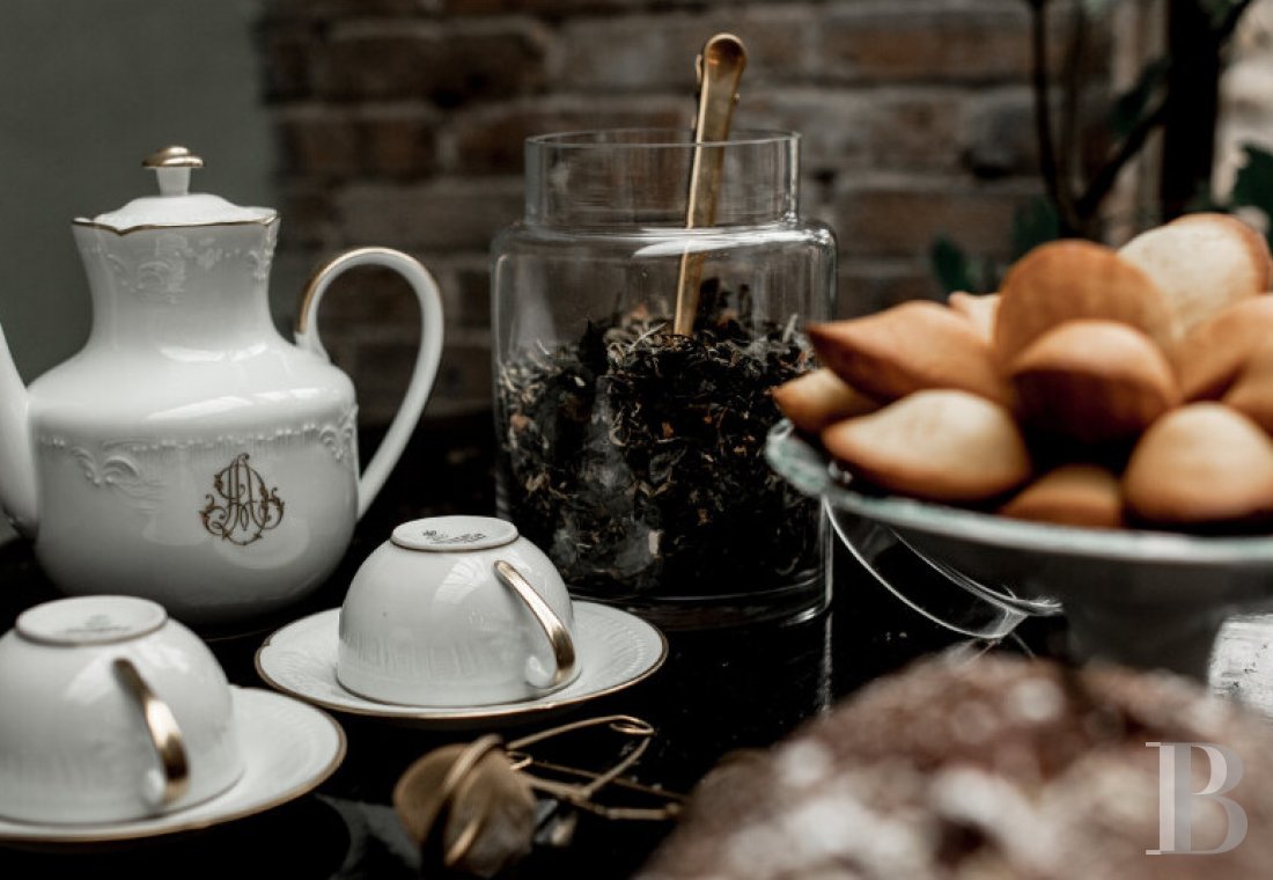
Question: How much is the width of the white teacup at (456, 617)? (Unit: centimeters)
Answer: 8.3cm

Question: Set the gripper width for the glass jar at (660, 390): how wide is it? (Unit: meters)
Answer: 0.129m

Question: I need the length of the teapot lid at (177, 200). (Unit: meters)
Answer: 0.079m

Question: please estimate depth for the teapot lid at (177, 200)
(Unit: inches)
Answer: 38.5in

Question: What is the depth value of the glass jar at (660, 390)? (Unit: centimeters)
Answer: 97.5cm

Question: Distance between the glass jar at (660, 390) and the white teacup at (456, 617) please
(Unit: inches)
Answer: 6.2in

